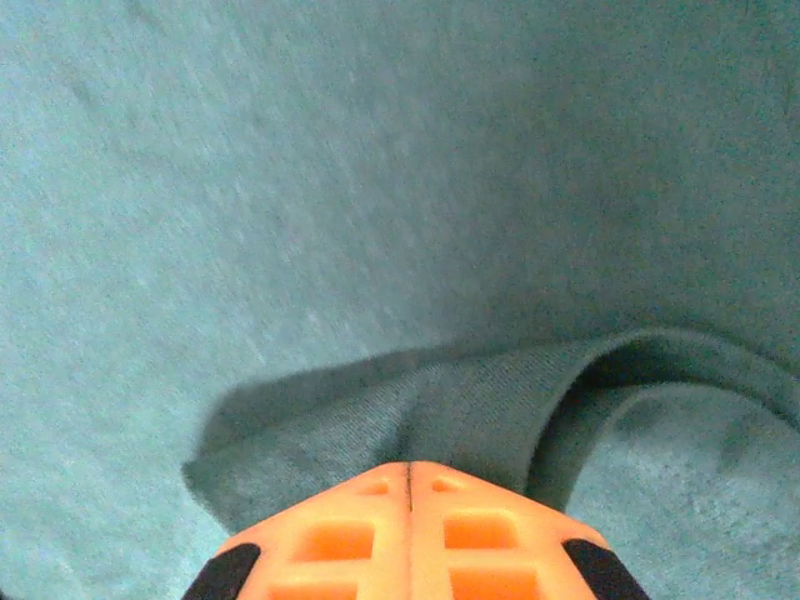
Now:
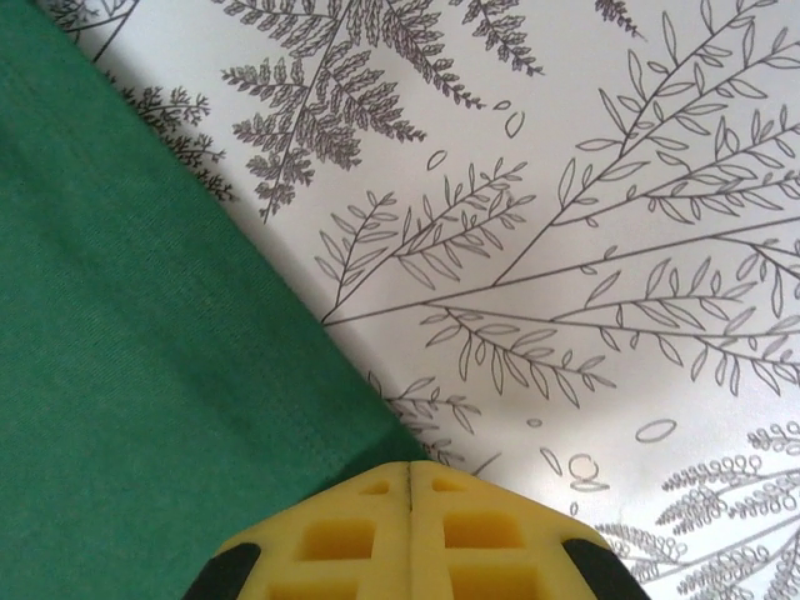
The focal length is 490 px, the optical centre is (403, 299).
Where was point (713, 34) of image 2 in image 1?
out of view
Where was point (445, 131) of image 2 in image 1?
out of view
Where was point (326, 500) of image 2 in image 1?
on the gripper
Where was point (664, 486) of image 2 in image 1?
out of view
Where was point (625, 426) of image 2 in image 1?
out of view
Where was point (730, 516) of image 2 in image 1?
out of view
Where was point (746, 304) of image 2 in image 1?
out of view
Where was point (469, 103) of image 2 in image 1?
out of view
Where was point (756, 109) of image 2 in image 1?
out of view
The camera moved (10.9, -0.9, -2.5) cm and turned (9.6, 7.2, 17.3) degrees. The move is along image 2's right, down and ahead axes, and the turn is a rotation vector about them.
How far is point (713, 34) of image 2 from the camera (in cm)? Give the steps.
In image 1: out of view, so can't triangulate
Depth ≈ 8.6 cm
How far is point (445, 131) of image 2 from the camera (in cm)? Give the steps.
In image 1: out of view, so can't triangulate
Depth ≈ 9.9 cm
